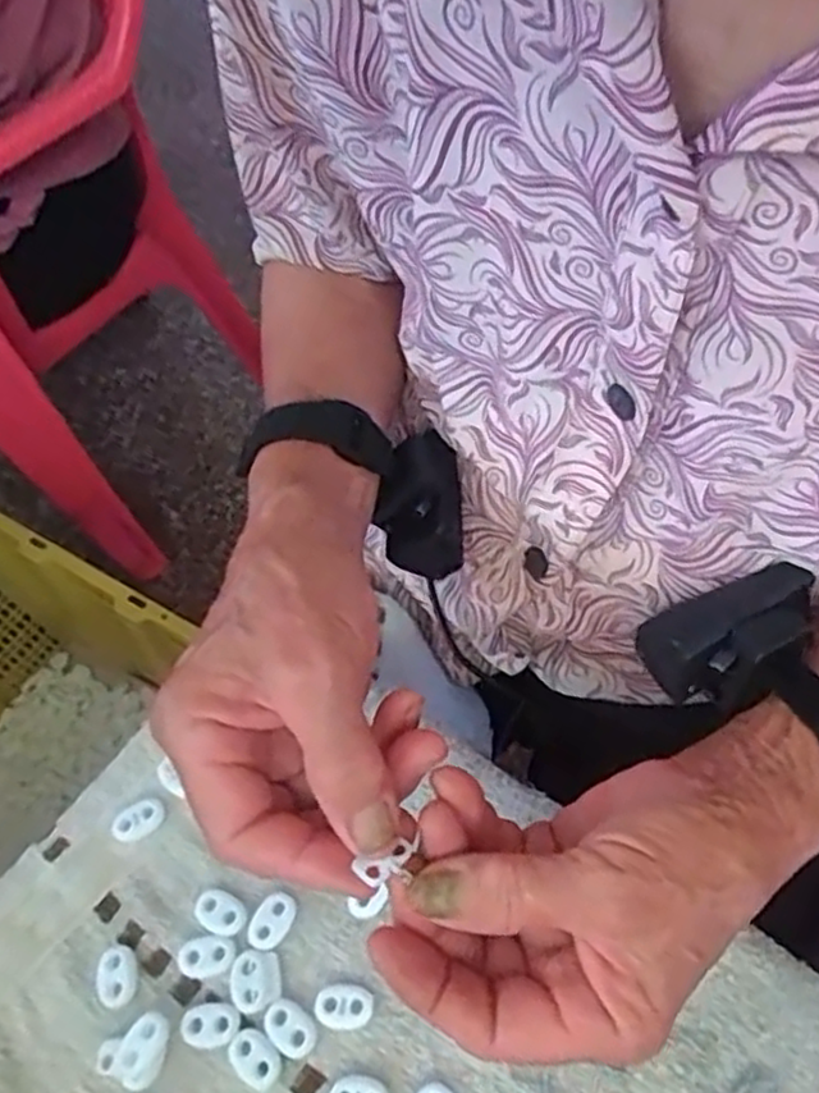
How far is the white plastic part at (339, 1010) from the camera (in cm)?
32.7
